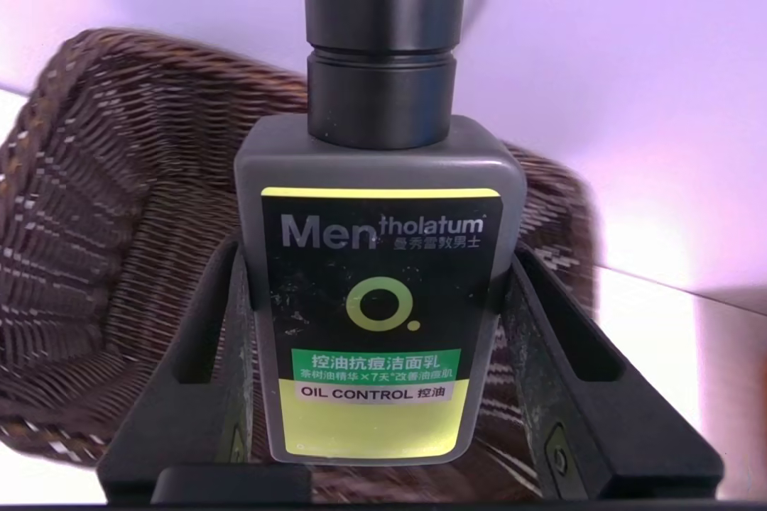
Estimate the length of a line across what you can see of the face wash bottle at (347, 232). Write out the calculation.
True span ≈ 6.6 cm
Edge pixels: (243, 232), (517, 232)
Span in the image = 517 − 243 = 274 px
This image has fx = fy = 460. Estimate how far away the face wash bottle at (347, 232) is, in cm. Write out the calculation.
Depth = focal length × true span / span in the image = 460 × 6.6 / 274 = 11.1 cm
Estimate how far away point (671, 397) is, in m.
0.353
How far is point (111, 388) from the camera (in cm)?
23.2
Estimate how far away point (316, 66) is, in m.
0.107
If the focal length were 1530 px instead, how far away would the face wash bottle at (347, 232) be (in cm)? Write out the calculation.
Depth = focal length × true span / span in the image = 1530 × 6.6 / 274 = 36.9 cm
